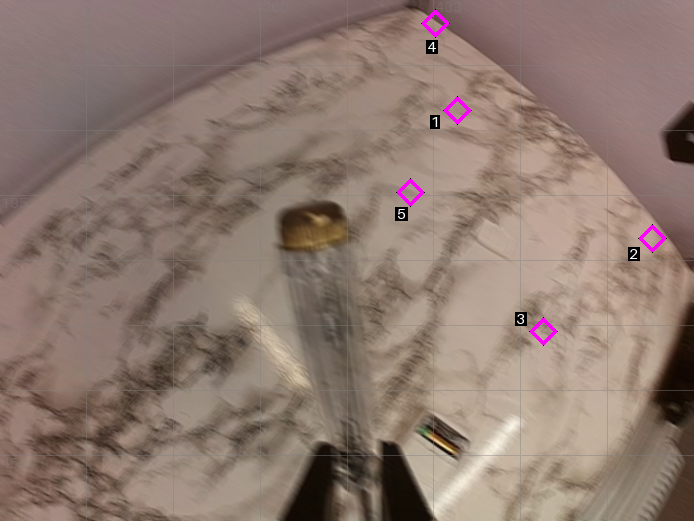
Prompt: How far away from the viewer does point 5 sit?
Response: 0.404 m

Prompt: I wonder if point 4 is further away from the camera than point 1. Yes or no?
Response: Yes

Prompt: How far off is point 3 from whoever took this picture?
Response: 0.362 m

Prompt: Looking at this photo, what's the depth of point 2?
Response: 0.447 m

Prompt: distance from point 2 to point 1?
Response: 0.372 m

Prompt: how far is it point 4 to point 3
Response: 0.566 m

